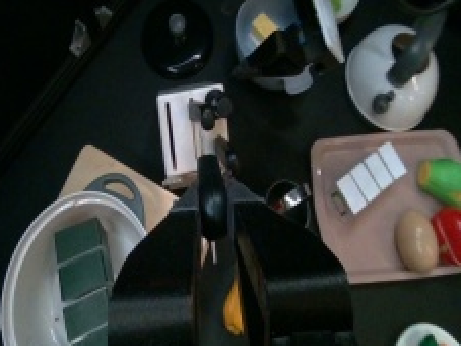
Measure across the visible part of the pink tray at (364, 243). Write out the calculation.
True size ~ 15.7 cm
Edge pixels: (316, 211), (440, 203)
Size in the image = sqrt((440 - 316)**2 + (211 - 203)**2) = 124 px
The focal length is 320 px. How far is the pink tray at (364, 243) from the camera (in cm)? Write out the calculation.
Distance from the camera = focal length * true size / size in the image = 320 * 15.7 / 124 = 40.5 cm
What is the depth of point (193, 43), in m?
0.463
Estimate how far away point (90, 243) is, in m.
0.252
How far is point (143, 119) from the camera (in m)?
0.440
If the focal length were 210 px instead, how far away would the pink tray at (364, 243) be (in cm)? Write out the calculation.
Distance from the camera = focal length * true size / size in the image = 210 * 15.7 / 124 = 26.6 cm
